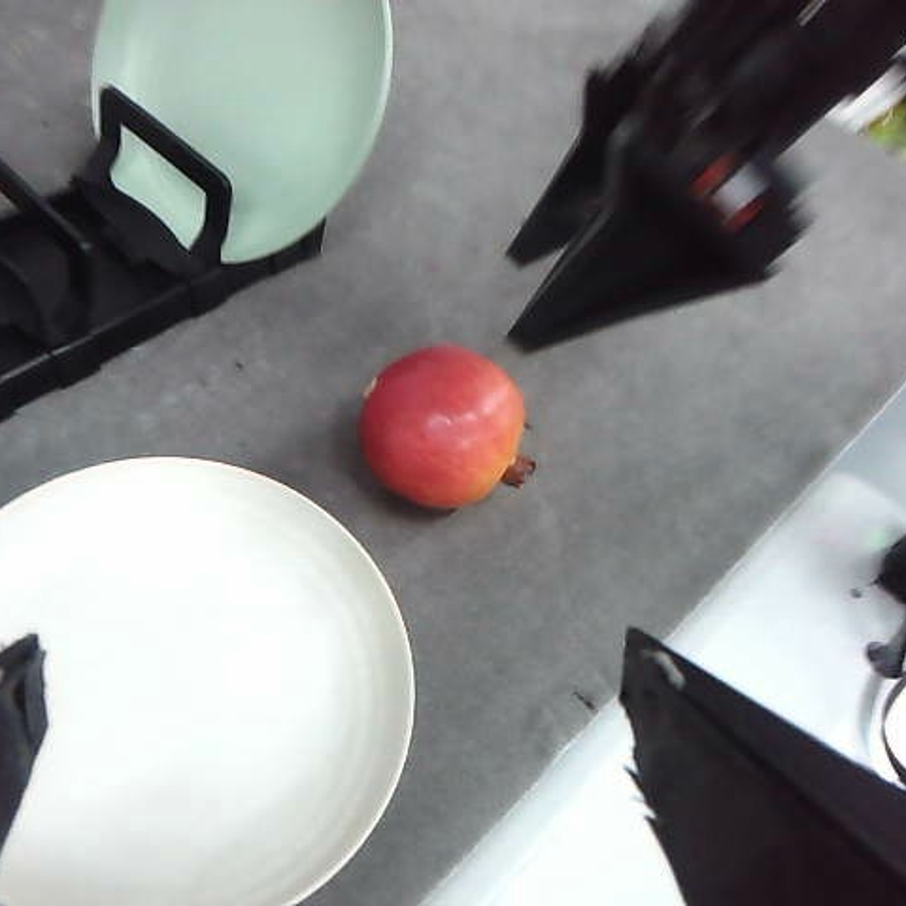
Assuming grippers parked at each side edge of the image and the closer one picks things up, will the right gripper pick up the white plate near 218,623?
No.

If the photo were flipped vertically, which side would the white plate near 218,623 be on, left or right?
Left.

